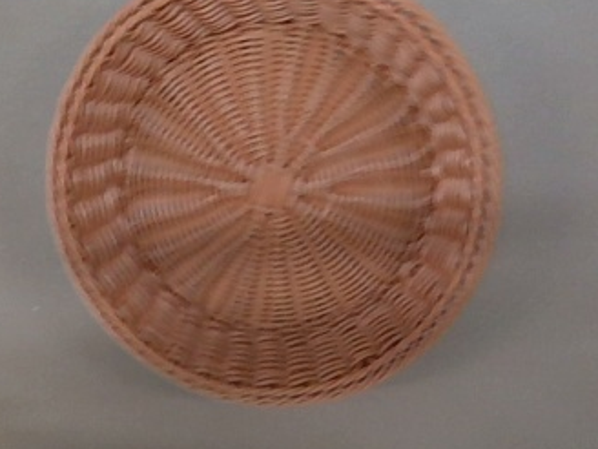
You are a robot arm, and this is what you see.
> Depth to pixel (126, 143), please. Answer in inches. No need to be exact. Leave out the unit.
20
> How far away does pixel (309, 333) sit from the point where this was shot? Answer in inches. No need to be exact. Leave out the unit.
20
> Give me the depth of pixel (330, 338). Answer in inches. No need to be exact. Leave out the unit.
20
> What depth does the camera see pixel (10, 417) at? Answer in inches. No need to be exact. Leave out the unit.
22
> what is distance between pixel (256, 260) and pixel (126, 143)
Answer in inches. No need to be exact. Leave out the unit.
5
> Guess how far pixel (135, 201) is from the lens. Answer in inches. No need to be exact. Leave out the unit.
20
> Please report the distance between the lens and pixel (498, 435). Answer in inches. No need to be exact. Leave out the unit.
21
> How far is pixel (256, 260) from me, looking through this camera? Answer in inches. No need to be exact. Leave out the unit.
20
